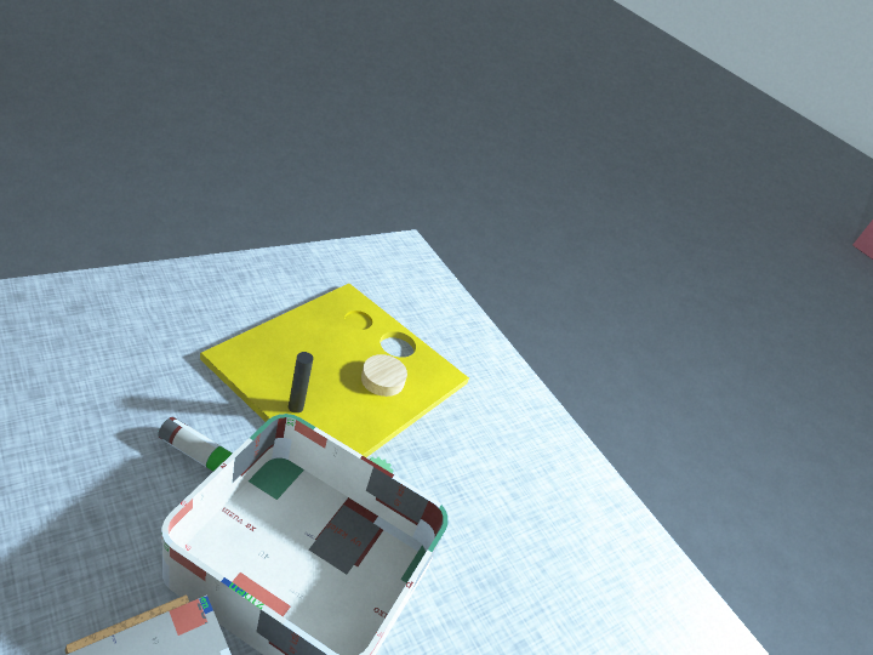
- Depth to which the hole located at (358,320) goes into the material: 0.4 cm
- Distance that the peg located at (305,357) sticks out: 5.8 cm
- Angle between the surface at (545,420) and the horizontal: 0°
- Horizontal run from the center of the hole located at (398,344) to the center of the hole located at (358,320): 4.7 cm
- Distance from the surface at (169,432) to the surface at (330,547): 14.8 cm
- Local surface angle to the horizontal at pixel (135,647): 0°
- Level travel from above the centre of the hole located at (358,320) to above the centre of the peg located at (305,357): 13.0 cm
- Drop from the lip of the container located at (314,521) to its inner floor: 4.9 cm
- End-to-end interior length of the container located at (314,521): 14.2 cm
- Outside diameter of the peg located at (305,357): 1.3 cm
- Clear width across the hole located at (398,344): 3.5 cm
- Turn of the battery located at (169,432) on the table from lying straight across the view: 27°
